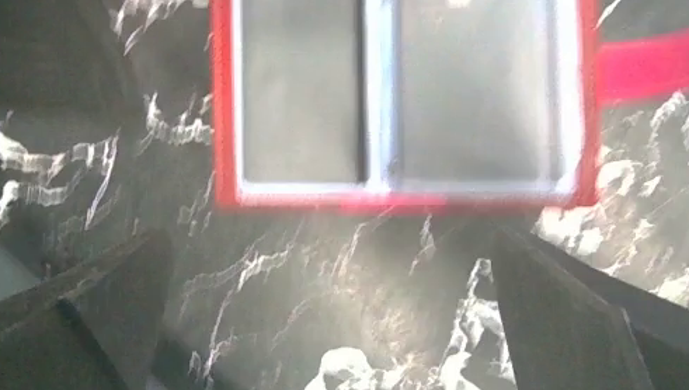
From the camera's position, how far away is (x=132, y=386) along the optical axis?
0.12 metres

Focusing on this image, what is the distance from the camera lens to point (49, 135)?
0.961 ft

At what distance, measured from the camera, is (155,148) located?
28.0cm

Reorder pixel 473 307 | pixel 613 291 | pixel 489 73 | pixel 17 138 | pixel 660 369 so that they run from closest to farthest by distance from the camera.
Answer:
1. pixel 660 369
2. pixel 613 291
3. pixel 489 73
4. pixel 473 307
5. pixel 17 138

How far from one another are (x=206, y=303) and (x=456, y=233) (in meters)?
0.12

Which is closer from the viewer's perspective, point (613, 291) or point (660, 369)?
point (660, 369)

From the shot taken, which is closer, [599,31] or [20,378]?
[20,378]

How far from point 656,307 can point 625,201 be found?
155mm

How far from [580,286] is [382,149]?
14.9 cm

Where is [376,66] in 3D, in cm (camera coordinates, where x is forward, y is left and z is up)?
(24.1, -1.3, 5.1)

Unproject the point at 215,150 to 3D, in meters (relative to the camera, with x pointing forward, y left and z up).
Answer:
(0.272, 0.058, 0.020)

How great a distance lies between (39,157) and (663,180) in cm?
27.7

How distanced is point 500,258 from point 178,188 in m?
0.18

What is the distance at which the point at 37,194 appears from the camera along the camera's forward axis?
296 mm

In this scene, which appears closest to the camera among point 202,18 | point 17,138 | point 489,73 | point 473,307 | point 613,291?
point 613,291

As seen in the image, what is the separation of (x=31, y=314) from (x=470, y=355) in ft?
0.64

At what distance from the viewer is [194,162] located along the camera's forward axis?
27.5cm

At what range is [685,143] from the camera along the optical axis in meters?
0.23

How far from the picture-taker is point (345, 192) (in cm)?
25.3

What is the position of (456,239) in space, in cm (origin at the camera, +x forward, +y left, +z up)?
(25.0, -4.6, -1.8)

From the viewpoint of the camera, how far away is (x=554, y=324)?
0.11 meters

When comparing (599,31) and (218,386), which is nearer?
(599,31)

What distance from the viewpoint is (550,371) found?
11.1 cm
